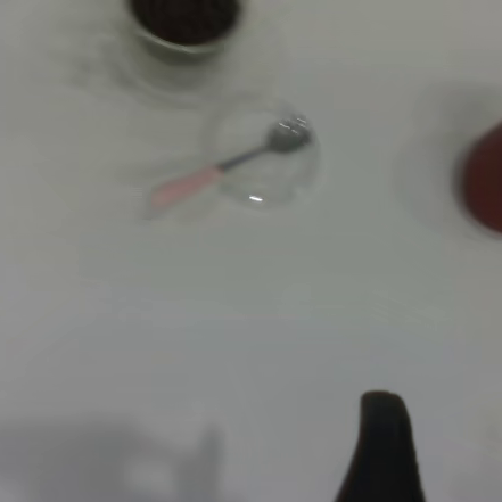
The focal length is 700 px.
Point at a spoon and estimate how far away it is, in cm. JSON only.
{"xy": [290, 133], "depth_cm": 54.0}
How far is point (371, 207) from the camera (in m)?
0.545
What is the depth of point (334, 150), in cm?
54.8
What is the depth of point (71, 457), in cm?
45.2
